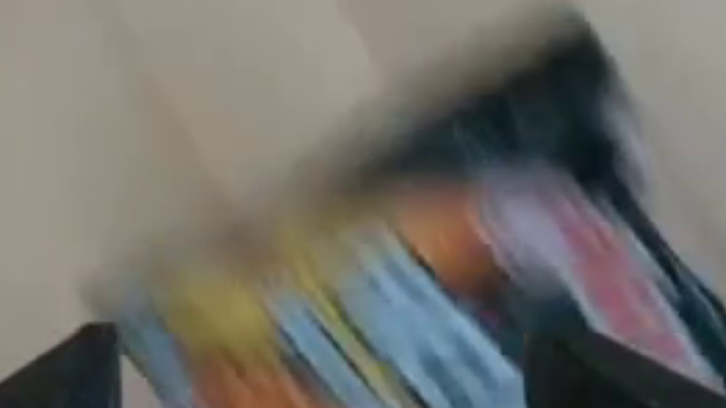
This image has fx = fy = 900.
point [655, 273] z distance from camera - 179 mm
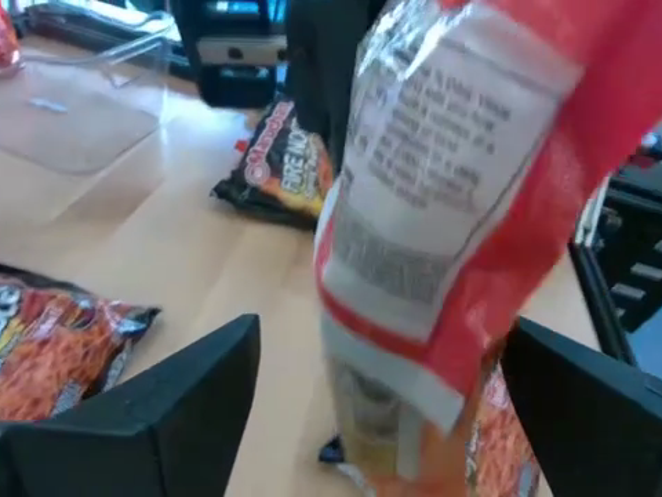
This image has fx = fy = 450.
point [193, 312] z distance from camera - 319 mm
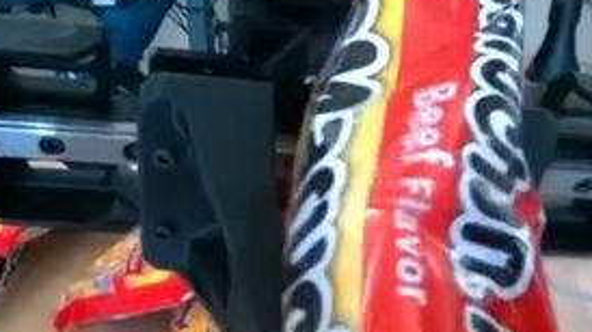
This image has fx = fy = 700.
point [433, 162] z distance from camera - 82 mm
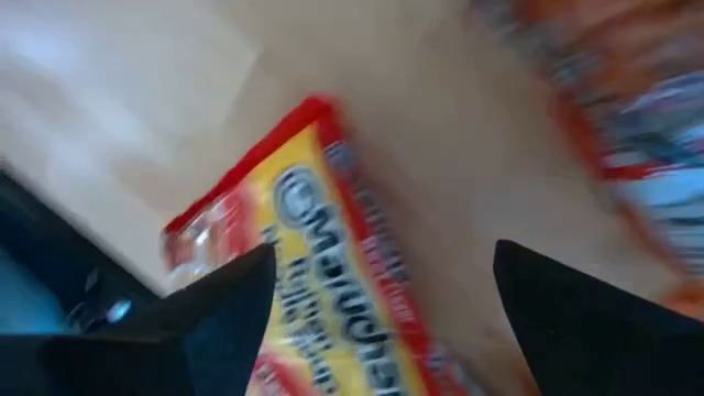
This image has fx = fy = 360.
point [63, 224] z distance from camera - 240 mm
